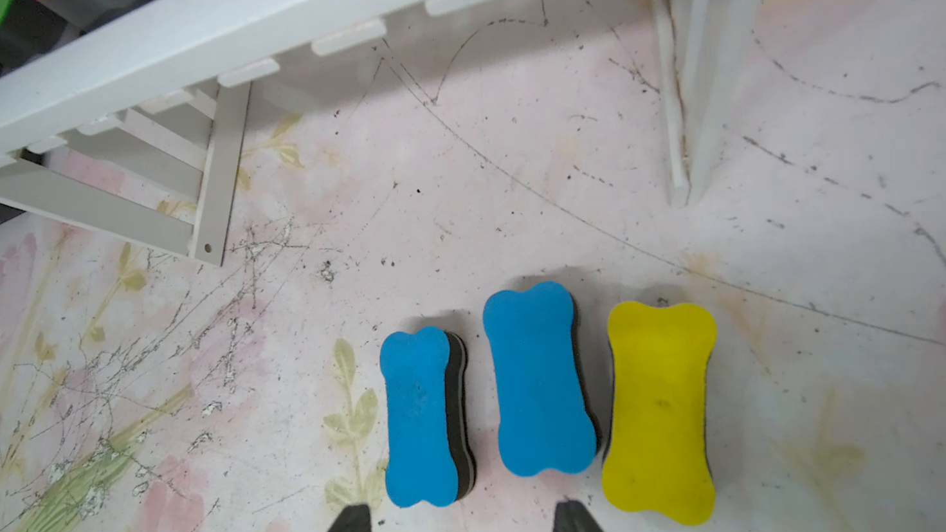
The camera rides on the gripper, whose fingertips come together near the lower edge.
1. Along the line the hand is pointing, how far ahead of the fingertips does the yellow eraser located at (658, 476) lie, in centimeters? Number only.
4.4
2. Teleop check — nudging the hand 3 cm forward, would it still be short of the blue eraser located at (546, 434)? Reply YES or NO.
YES
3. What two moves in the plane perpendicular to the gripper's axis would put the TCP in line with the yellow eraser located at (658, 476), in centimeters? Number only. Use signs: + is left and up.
(-6.9, -3.7)
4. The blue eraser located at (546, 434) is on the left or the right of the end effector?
right
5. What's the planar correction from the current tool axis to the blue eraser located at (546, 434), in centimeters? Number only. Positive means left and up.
(-3.4, -3.8)
